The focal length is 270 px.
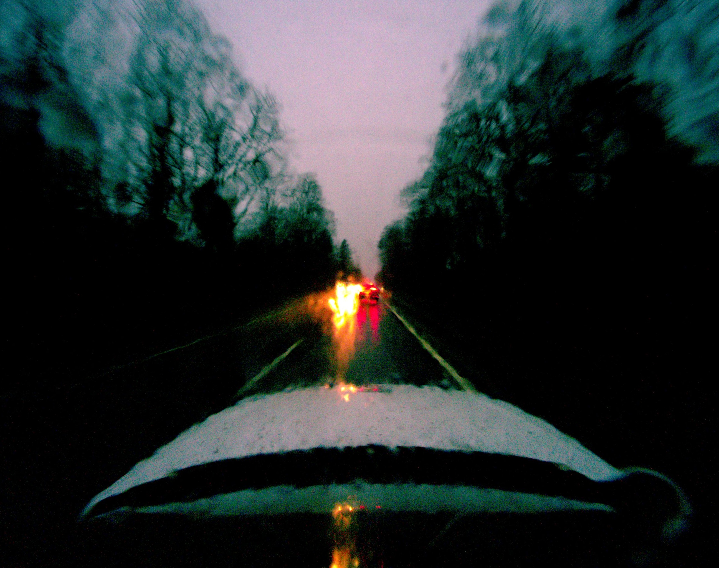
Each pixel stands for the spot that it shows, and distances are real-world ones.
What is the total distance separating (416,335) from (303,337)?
3.26 m

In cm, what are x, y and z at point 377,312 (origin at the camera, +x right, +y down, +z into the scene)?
(97, 236, 2105)

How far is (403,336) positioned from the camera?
300 inches

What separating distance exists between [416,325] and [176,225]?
15.3 meters

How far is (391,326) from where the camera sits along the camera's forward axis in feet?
31.6

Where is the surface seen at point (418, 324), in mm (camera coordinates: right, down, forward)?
(2003, 1557, 9991)

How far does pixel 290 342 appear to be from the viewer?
6.98 metres

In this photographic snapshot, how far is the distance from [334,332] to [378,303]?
41.9 feet

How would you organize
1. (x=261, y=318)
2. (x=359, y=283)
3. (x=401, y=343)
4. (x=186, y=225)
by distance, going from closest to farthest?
(x=401, y=343)
(x=261, y=318)
(x=186, y=225)
(x=359, y=283)

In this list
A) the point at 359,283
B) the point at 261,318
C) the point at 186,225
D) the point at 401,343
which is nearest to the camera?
the point at 401,343

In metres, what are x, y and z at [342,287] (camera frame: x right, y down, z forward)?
(-3.49, 0.76, 43.71)

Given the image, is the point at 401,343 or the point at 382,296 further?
the point at 382,296

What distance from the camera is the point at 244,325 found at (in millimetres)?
11140

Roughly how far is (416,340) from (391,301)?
1379 cm

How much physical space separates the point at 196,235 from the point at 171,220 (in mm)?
4400

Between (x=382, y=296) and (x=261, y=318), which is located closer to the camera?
(x=261, y=318)

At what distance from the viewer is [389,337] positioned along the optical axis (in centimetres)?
764

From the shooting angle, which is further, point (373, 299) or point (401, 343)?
point (373, 299)

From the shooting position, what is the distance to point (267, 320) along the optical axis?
1322cm

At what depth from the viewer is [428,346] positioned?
651cm

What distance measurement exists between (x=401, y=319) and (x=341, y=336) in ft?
15.0

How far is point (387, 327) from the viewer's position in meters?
9.59

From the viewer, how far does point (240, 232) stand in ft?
87.4
